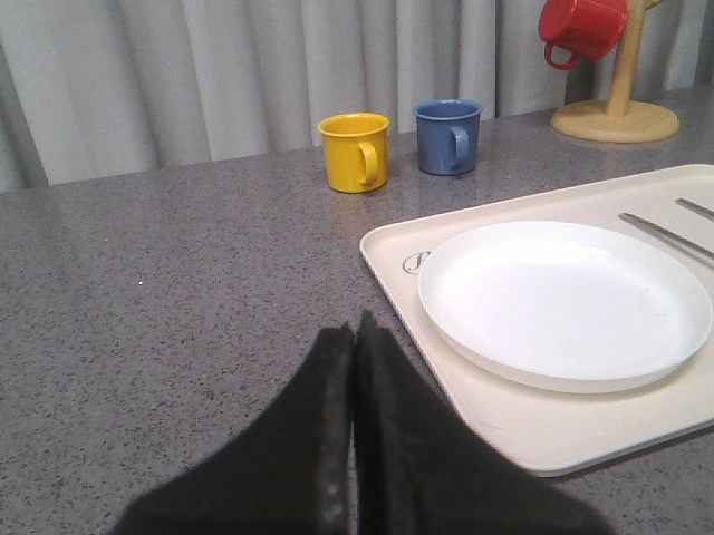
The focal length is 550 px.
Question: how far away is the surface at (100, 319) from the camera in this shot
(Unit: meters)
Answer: 0.420 meters

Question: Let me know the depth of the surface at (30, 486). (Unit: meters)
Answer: 0.290 meters

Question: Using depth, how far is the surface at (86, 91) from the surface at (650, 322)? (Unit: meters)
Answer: 0.629 meters

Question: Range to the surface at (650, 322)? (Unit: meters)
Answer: 0.365 meters

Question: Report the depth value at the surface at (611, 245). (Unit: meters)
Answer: 0.435 meters

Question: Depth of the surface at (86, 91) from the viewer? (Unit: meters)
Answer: 0.648 meters

